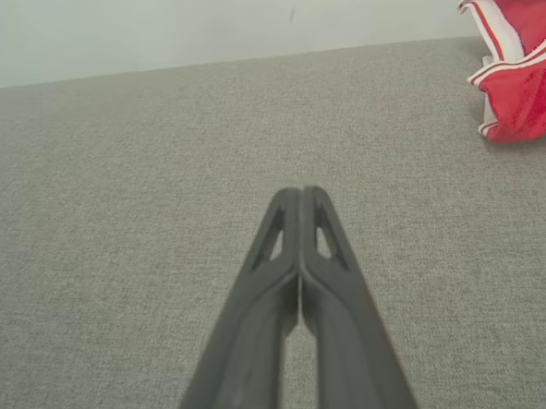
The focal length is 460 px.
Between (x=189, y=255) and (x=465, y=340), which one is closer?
(x=465, y=340)

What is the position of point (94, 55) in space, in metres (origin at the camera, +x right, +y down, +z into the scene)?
(-0.263, -0.221, 0.689)

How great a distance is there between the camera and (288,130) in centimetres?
31.0

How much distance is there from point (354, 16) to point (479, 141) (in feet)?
1.289

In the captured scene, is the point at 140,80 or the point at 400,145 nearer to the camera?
the point at 400,145

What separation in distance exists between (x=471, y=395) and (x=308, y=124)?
206 mm

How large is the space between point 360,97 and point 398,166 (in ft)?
0.325

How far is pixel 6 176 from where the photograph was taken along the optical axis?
1.084 ft

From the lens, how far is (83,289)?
9.23 inches

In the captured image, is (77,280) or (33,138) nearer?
(77,280)

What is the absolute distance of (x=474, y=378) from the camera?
160 millimetres

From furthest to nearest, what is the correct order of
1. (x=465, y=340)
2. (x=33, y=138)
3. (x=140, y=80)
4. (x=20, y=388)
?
(x=140, y=80) > (x=33, y=138) > (x=20, y=388) > (x=465, y=340)

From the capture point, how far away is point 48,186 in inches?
12.21

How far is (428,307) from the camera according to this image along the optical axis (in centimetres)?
18.5

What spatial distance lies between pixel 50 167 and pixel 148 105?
99 millimetres

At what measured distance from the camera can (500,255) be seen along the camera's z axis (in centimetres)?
19.6

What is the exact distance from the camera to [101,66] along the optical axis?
0.696 metres

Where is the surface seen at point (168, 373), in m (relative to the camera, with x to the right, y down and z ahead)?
(-0.042, 0.069, 0.190)

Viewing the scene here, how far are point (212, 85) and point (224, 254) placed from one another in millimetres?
227

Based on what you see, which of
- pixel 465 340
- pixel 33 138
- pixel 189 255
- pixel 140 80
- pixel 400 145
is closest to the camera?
pixel 465 340

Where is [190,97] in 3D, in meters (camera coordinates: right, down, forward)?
(-0.070, -0.093, 0.396)

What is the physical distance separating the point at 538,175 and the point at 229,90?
25.6cm

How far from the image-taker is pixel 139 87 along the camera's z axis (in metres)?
0.441
